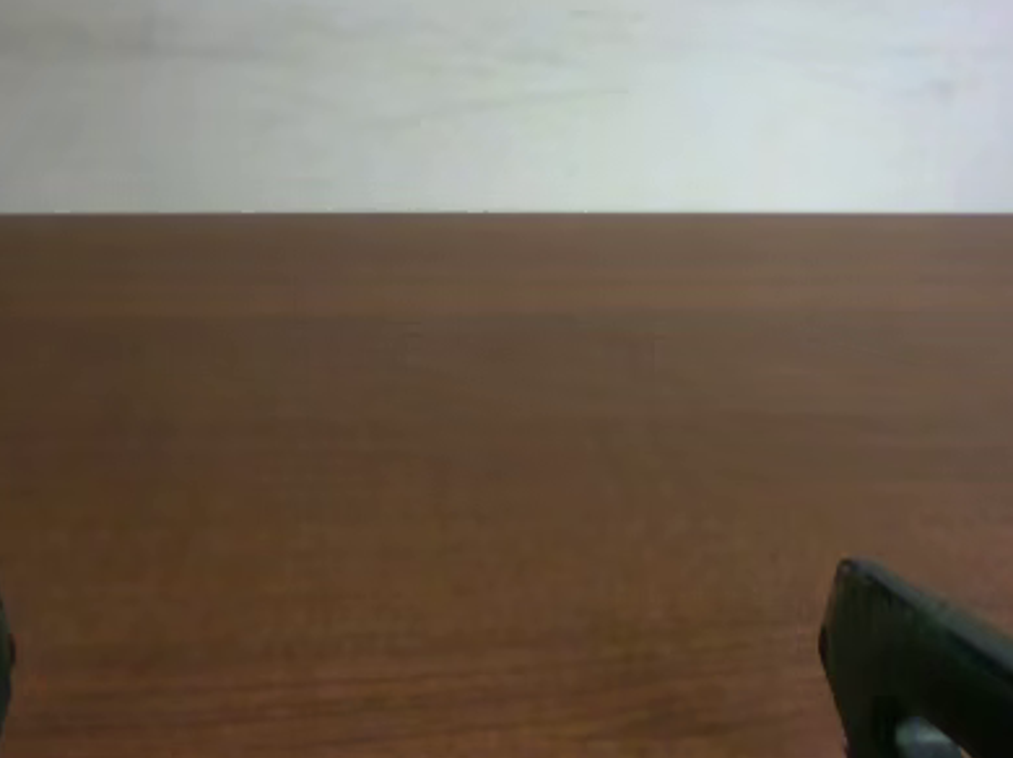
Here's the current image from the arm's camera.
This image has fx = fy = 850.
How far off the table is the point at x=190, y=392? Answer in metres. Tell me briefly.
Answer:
Its height is 0.000 metres.
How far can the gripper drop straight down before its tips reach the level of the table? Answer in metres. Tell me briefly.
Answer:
The tips are 0.173 metres up.
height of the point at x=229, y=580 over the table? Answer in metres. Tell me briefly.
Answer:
It's 0.000 metres up.
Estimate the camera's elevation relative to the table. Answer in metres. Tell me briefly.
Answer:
It's 0.250 metres up.
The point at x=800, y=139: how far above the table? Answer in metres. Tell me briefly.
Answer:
Its height is 0.059 metres.
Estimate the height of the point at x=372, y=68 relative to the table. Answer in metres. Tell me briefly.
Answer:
Its height is 0.107 metres.
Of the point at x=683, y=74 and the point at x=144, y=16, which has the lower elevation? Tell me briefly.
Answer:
It's the point at x=683, y=74.
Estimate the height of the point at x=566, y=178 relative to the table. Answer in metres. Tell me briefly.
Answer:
It's 0.028 metres up.
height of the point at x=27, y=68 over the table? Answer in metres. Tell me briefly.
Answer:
Its height is 0.106 metres.
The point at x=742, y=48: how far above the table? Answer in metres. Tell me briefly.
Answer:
It's 0.123 metres up.
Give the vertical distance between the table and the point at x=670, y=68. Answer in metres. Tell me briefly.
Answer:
It's 0.109 metres up.
